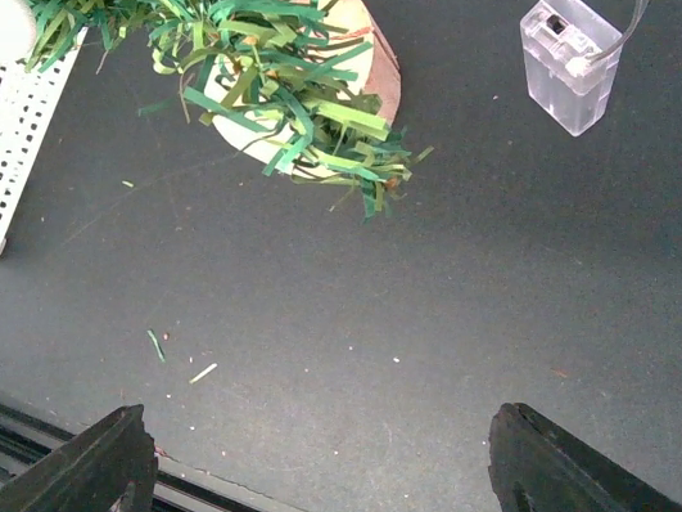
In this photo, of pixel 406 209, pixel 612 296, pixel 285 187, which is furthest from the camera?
pixel 285 187

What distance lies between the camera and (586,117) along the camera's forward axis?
0.726ft

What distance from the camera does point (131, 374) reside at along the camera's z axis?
325mm

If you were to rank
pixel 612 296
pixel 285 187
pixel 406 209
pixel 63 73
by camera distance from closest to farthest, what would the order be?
pixel 612 296, pixel 406 209, pixel 285 187, pixel 63 73

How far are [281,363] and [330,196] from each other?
0.099 m

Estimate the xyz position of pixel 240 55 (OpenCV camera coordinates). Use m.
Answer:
(-0.018, -0.036, 0.088)

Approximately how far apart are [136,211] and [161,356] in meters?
0.100

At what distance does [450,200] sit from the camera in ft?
0.856

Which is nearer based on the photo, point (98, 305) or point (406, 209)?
point (406, 209)

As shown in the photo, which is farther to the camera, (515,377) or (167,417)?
(167,417)

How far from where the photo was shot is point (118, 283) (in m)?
0.336

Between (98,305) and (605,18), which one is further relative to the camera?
(98,305)

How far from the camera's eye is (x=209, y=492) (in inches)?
11.79

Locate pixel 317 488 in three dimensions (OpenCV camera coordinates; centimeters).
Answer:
(-1.3, 12.6, 27.3)

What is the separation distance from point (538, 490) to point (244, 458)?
0.244m

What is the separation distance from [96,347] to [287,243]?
0.162m

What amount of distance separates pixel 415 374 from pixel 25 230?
317mm

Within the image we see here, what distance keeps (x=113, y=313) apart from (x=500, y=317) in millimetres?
249

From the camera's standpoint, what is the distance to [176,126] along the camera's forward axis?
0.328 m

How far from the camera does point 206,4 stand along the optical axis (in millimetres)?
97

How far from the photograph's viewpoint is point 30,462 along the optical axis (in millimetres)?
348

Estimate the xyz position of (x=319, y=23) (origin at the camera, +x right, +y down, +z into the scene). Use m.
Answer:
(-0.004, -0.038, 0.083)

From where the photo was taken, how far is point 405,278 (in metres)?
0.266
